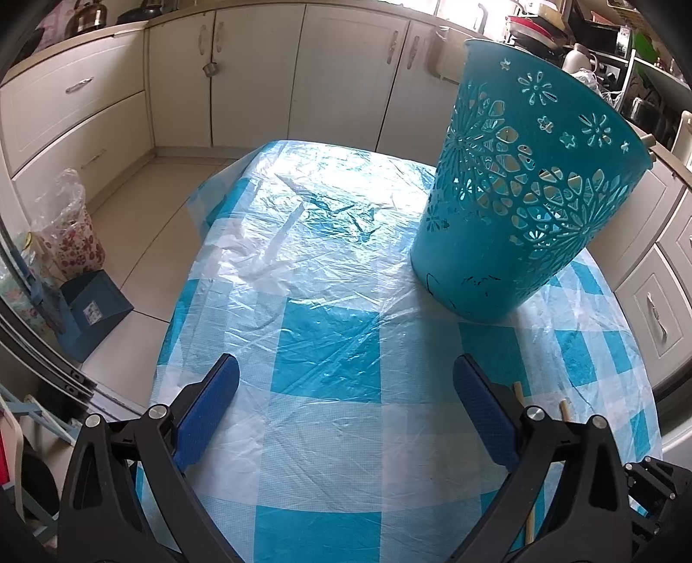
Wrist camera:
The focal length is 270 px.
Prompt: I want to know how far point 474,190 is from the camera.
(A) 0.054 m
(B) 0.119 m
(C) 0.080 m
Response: (B)

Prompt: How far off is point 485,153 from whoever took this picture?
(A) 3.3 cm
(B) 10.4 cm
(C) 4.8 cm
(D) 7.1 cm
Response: (B)

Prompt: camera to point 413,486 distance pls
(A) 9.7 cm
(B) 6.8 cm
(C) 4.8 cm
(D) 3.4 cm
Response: (A)

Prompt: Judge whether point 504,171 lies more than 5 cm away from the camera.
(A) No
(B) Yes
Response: (B)

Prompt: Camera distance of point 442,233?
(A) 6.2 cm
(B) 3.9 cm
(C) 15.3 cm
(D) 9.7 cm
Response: (C)

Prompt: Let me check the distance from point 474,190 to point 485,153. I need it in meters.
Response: 0.021 m

